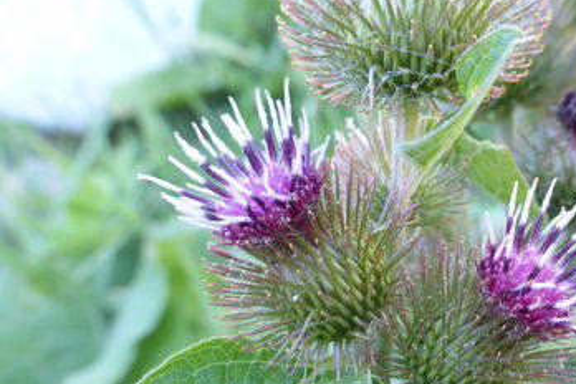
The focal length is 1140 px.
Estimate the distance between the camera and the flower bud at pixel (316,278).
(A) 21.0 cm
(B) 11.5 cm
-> B
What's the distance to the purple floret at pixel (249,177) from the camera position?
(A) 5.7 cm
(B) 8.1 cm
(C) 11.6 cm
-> C
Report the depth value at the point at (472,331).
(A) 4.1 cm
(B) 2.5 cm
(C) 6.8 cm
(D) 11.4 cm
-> D
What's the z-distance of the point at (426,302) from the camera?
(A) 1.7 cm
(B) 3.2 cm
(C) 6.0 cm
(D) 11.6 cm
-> D
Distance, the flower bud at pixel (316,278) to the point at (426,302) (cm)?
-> 1.1 cm
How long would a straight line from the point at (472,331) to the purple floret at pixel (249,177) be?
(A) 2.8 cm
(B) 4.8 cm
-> A
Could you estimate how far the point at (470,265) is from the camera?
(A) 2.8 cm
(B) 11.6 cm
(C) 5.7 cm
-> B
